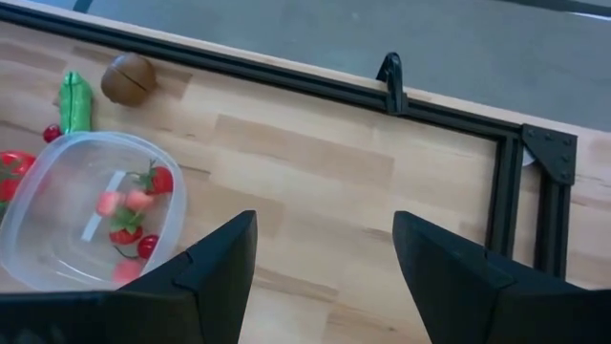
The side offset from the fingertips to the tupperware seen at (x=92, y=210) works out to 25.6 cm left.
The straight-line distance between the gripper tips and the black frame rail seen at (x=449, y=119) is 31.5 cm.
Along the gripper's pointing direction, the tupperware seen at (x=92, y=210) lies ahead of the fingertips by 22.1 cm.
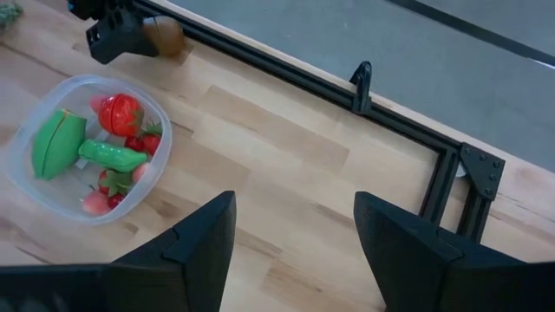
The side offset from the fingertips to the tupperware seen at (x=80, y=191) works out to 26.5 cm left.
Along the gripper's pointing direction, the tupperware seen at (x=80, y=191) lies ahead of the fingertips by 22.6 cm.
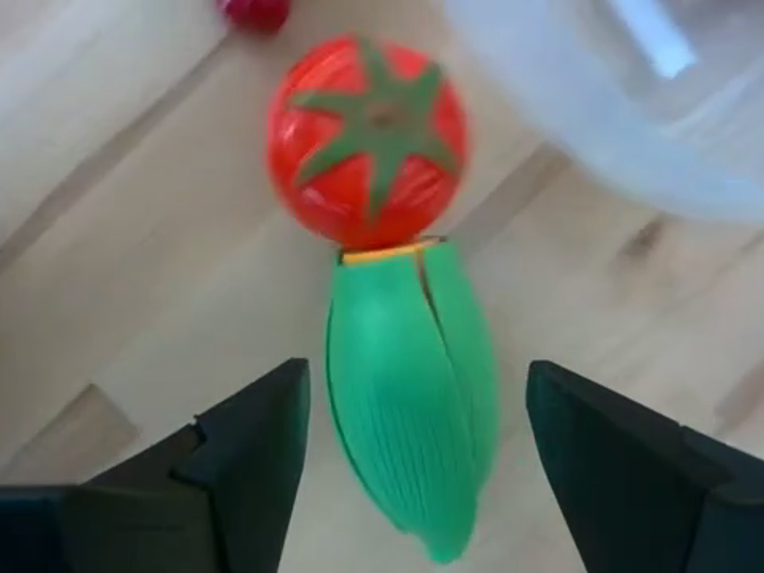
The side offset from the fingertips to the red tomato works out to 1.1 cm left.
Along the gripper's pointing direction, the red tomato lies ahead of the fingertips by 2.7 cm.
